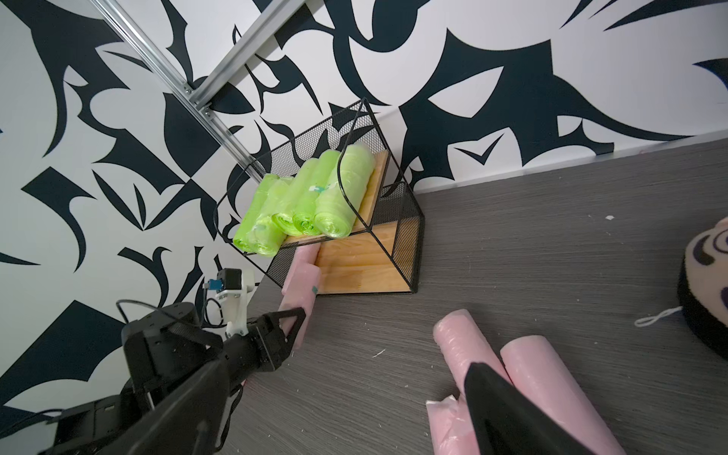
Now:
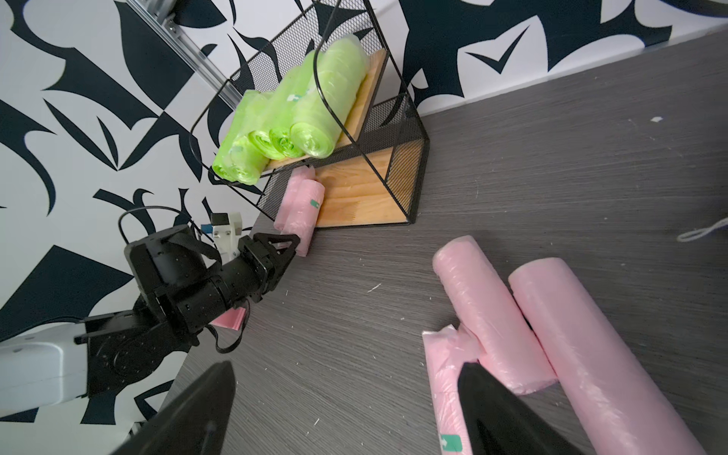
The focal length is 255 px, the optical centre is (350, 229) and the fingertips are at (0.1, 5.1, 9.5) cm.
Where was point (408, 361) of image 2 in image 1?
[413, 431]
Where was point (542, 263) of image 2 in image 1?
[529, 340]
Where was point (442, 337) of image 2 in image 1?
[444, 407]
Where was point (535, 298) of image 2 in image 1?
[523, 372]
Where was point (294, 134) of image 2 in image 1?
[318, 220]
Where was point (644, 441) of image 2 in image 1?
out of view
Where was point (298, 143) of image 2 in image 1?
[320, 227]
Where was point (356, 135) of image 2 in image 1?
[369, 221]
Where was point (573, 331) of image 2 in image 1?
[558, 405]
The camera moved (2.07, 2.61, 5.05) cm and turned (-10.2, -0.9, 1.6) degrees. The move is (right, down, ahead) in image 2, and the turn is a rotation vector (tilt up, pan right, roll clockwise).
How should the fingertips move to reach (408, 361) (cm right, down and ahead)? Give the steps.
Match in image 1: (413, 431)
Lens distortion: small
Without the rotation = (413, 431) rotated by (10.2, 0.9, -1.6) degrees = (414, 365)
Disparity in x = 414 − 408 = 6 px, too small to triangulate
Estimated depth ≈ 29.5 cm
Right of the camera ≈ 6.7 cm
Down from the camera ≈ 14.3 cm
Offset = (right, down, depth) − fingertips = (6.7, 14.3, 29.5) − (0.1, 5.1, 9.5) = (6.6, 9.2, 20.0) cm
Between the fingers? no
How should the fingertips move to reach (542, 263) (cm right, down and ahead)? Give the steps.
Match in image 1: (529, 340)
Lens distortion: small, but non-square pixels can throw off triangulation
Estimated depth ≈ 22.5 cm
Right of the camera ≈ 17.0 cm
Down from the camera ≈ 2.8 cm
Offset = (right, down, depth) − fingertips = (17.0, 2.8, 22.5) − (0.1, 5.1, 9.5) = (16.9, -2.3, 13.0) cm
Between the fingers? no
